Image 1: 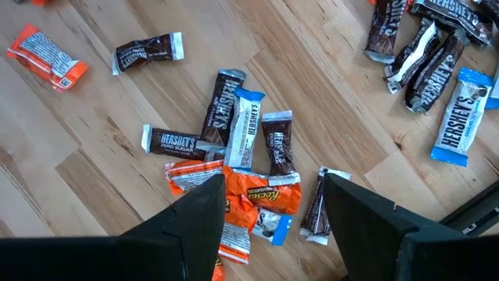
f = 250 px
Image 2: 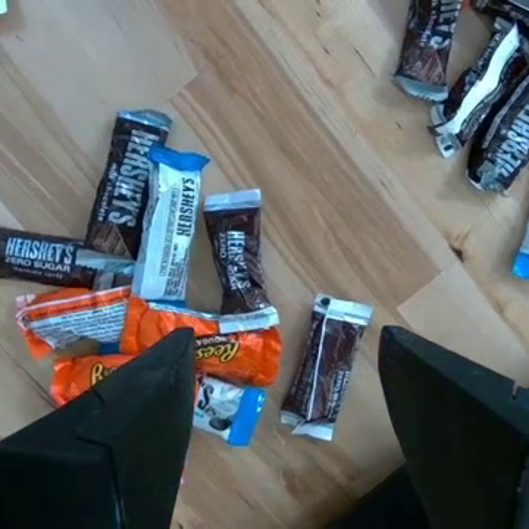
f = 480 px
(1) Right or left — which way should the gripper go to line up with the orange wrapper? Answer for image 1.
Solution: left
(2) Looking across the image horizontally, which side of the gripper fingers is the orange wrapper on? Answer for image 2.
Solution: left
